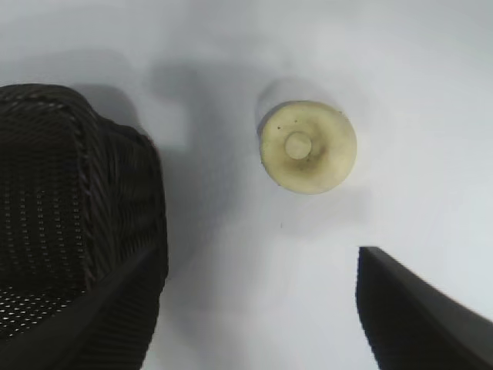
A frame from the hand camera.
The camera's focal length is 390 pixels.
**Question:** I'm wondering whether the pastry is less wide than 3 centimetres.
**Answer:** no

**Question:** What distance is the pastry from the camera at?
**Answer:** ~25.3 centimetres

